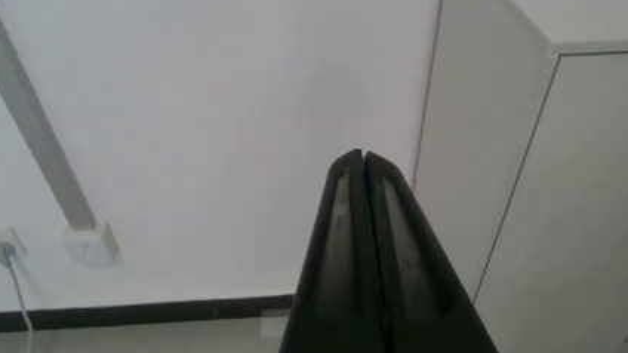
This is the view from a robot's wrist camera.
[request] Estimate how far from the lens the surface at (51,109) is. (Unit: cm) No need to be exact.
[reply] 64
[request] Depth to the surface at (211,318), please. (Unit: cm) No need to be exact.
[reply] 98
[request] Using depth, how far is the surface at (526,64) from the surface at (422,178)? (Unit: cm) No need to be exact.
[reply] 34
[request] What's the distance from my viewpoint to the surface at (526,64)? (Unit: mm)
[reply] 365
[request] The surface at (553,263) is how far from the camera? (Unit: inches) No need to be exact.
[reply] 19
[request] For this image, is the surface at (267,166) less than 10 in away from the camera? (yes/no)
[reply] no
